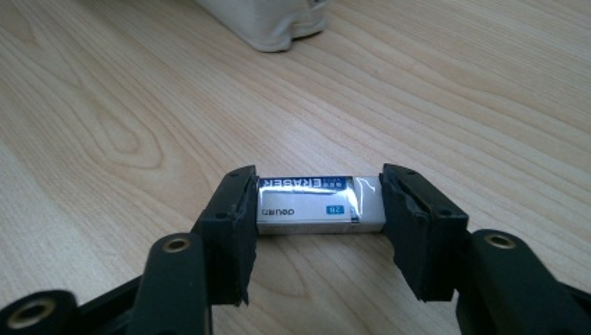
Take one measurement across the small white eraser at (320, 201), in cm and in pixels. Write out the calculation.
Actual size: about 1.6 cm
Opposite edges: (320, 177), (321, 232)
Size in pixels = sqrt((321 - 320)^2 + (232 - 177)^2) = 55 px
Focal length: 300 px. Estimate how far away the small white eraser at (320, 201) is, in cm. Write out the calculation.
Depth = focal length * actual size / size in pixels = 300 * 1.6 / 55 = 8.7 cm
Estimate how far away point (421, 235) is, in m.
0.067
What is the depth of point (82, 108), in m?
0.139
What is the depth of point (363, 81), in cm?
14.8
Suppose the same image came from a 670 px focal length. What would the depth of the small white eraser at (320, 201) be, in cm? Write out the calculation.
Depth = focal length * actual size / size in pixels = 670 * 1.6 / 55 = 19.5 cm
